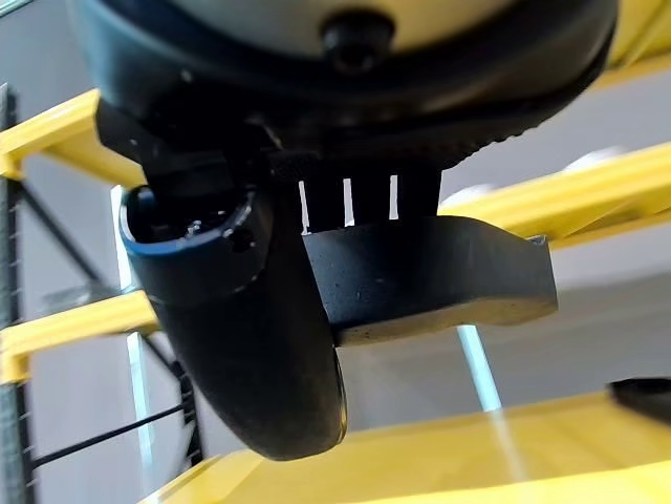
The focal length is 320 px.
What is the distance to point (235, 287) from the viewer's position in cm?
6.1

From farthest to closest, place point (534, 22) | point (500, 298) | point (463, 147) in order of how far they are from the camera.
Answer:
1. point (500, 298)
2. point (463, 147)
3. point (534, 22)

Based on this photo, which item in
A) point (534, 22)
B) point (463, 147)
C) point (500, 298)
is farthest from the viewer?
point (500, 298)

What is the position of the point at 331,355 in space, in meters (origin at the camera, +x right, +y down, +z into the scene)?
(-0.001, 0.025, 0.083)

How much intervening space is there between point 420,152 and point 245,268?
4.2cm

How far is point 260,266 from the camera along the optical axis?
0.062 meters

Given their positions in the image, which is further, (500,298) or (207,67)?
(500,298)

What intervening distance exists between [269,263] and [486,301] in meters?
0.076

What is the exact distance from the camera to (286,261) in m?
0.067

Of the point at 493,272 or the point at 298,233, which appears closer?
the point at 298,233

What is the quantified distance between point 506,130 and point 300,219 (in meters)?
0.048

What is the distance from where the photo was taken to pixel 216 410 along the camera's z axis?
0.259 feet

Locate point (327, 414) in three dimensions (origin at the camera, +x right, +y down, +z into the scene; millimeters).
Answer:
(-2, 41, 85)

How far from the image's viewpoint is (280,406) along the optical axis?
0.078 metres

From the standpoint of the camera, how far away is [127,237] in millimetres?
57

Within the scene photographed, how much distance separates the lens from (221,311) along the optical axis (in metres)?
0.063

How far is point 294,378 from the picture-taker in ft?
0.247

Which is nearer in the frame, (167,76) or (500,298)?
(167,76)

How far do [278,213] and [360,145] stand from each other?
2.2 cm

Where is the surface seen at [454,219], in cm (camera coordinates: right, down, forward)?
(4.0, -1.4, 10.5)

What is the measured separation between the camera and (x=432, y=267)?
0.096 metres

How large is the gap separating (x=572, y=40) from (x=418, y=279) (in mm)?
63

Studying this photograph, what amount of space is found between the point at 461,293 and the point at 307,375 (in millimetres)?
52
